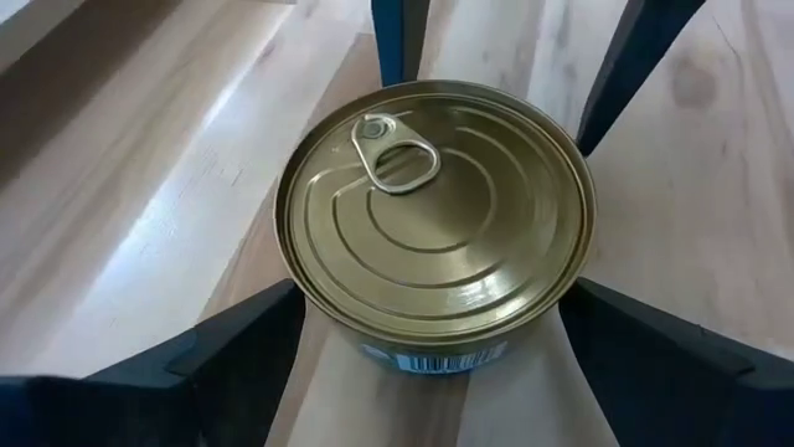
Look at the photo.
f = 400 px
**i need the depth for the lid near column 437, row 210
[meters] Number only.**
0.096

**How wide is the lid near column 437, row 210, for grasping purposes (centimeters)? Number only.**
7.6

